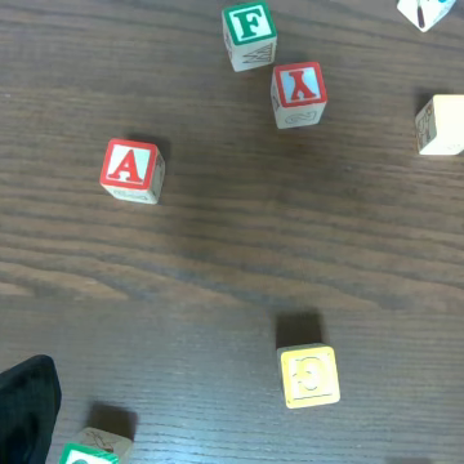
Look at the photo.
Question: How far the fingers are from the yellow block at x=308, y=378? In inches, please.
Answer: 5.7 in

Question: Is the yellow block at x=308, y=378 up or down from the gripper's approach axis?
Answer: down

